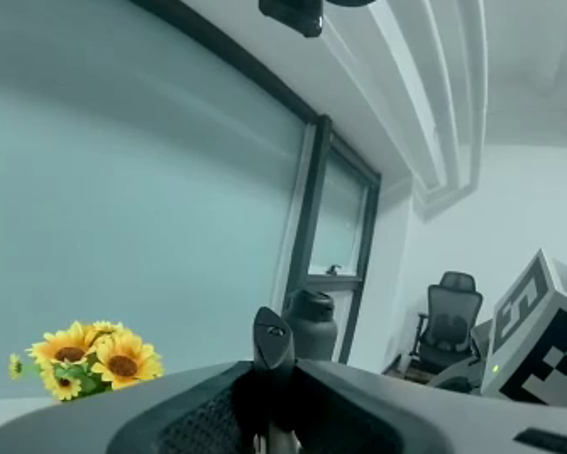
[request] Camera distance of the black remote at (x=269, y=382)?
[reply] about 0.093 m
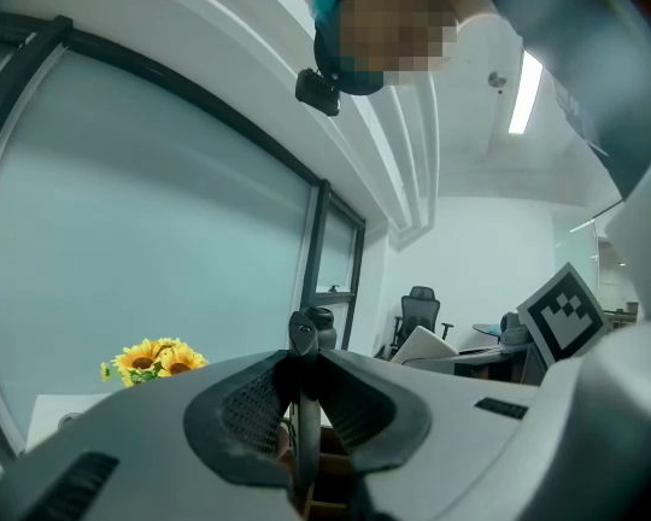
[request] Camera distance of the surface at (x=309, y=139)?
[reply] about 0.858 m
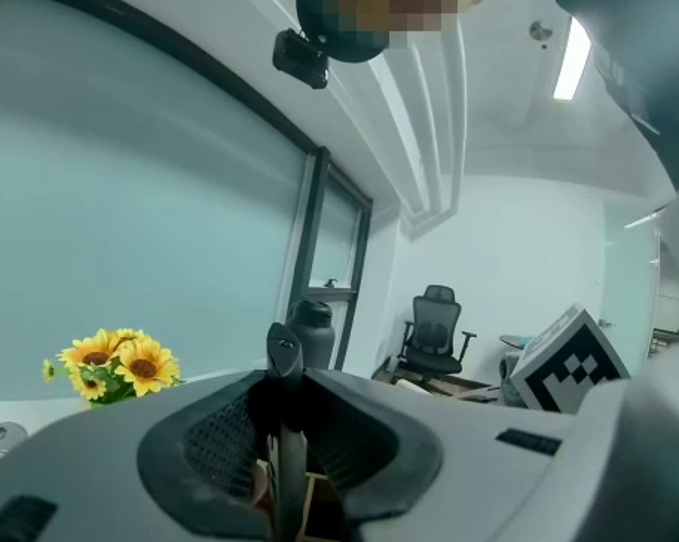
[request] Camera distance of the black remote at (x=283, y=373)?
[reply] about 0.098 m
